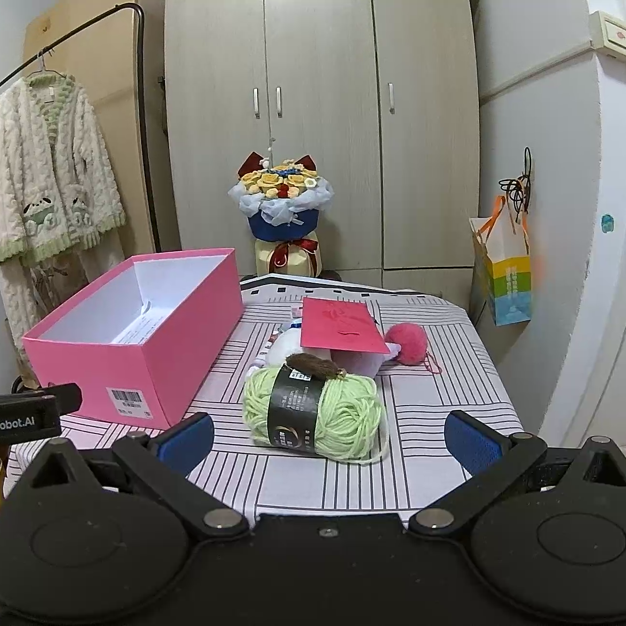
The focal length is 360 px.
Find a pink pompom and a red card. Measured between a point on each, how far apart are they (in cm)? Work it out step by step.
Pink pompom: pixel (413, 340), depth ≈ 44.9 cm
Red card: pixel (333, 324), depth ≈ 41.0 cm
Difference in the image plane ≈ 10.5 cm
Depth difference = 44.9 − 41.0 = 3.9 cm
Total distance = √(difference in the image plane² + depth difference²) = √(10.5² + 3.9²) = 11.2 cm
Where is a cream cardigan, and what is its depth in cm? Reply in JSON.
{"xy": [52, 199], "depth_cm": 83.6}
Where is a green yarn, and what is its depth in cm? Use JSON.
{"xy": [349, 413], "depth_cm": 29.2}
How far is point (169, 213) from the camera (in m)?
1.31
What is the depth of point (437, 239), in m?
1.19
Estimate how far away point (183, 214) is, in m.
1.13
